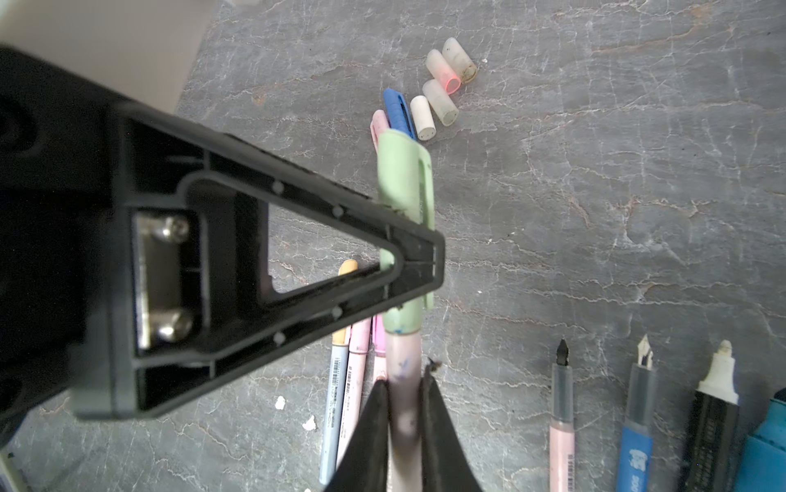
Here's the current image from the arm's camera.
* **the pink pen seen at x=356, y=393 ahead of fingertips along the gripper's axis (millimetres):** 62
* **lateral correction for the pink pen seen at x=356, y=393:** left
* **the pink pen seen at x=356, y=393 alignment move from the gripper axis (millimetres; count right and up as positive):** -31, -84
